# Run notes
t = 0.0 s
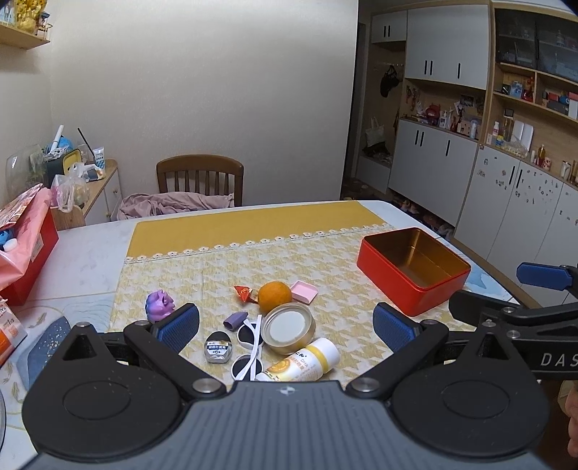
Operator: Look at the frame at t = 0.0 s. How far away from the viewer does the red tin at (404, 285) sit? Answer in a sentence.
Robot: Seen from the camera, the red tin at (404, 285) lies at a depth of 0.43 m.
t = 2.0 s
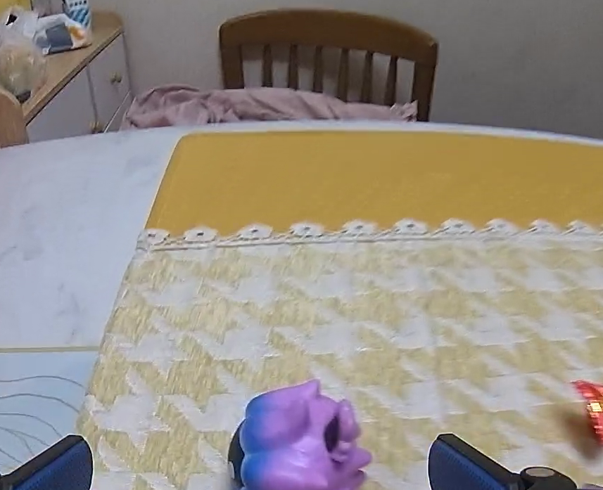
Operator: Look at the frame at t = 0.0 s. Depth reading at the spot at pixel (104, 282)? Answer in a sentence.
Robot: The camera sees the spot at pixel (104, 282) at a depth of 0.45 m.
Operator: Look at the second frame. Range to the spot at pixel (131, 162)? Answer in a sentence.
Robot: The z-distance from the camera to the spot at pixel (131, 162) is 0.45 m.
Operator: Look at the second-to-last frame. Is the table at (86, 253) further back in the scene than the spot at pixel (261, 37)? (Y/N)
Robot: N
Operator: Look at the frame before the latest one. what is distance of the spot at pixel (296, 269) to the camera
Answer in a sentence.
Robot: From the look of it, the spot at pixel (296, 269) is 0.54 m from the camera.
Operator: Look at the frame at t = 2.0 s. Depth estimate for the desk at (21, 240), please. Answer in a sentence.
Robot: Looking through the camera, the desk at (21, 240) is about 0.35 m away.
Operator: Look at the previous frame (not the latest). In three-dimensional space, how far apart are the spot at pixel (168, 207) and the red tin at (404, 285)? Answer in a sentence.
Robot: A string stretched from the spot at pixel (168, 207) to the red tin at (404, 285) would measure 1.00 m.
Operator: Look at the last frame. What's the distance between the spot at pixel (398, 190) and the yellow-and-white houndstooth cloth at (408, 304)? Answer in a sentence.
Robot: The spot at pixel (398, 190) and the yellow-and-white houndstooth cloth at (408, 304) sit about 0.13 m from each other.
